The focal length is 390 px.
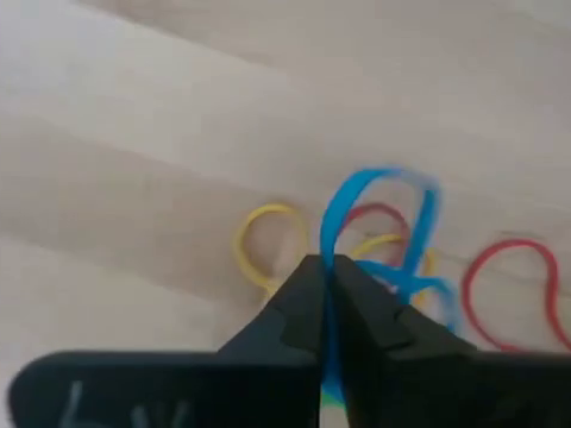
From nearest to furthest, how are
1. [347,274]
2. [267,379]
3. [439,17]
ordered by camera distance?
1. [267,379]
2. [347,274]
3. [439,17]

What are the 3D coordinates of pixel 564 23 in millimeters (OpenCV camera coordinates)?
(100, -68, 136)

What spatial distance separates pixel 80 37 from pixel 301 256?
0.115 metres

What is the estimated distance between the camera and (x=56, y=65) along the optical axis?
0.463 feet

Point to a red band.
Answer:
[513,291]

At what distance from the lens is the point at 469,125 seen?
0.467ft

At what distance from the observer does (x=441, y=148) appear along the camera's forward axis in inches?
5.66

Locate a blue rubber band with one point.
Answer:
[375, 189]

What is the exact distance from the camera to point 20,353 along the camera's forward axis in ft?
0.523

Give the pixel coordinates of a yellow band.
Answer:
[262, 247]

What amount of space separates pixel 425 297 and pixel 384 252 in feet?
0.078

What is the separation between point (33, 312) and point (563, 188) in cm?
21.4

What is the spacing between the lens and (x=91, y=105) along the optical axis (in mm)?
143

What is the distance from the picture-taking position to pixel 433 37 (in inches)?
5.43

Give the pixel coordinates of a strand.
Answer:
(330,228)

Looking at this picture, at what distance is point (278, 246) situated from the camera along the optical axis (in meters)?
0.150

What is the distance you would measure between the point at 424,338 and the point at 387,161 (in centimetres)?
9.3

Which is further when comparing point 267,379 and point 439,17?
point 439,17

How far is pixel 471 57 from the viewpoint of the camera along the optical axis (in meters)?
0.139

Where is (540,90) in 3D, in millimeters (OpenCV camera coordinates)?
(93, -45, 140)

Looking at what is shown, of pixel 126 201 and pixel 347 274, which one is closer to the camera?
pixel 347 274
